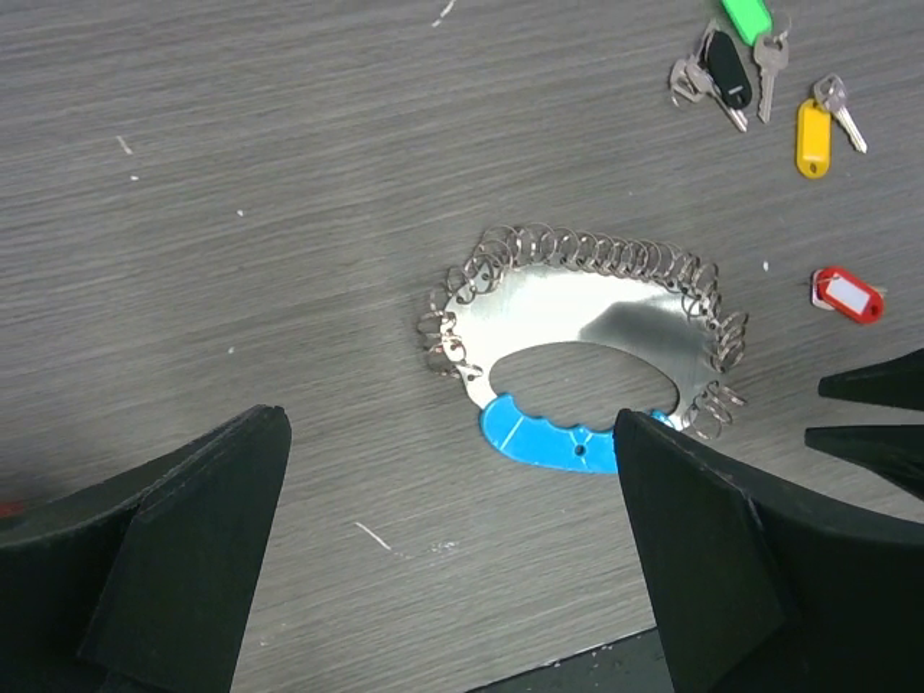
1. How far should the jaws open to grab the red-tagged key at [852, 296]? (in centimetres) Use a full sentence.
Edge to edge, the red-tagged key at [852, 296] spans 2.3 cm.
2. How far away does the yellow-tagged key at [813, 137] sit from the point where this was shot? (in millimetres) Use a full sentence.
In this image, the depth of the yellow-tagged key at [813, 137] is roughly 341 mm.
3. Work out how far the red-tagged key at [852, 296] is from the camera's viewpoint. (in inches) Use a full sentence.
From where the picture was taken, the red-tagged key at [852, 296] is about 13.5 in away.
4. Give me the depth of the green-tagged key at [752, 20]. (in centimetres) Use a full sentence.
Measured from the camera, the green-tagged key at [752, 20] is 33.2 cm away.
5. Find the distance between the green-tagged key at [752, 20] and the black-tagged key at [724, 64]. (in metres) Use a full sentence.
In the real scene, the green-tagged key at [752, 20] and the black-tagged key at [724, 64] are separated by 0.032 m, point to point.
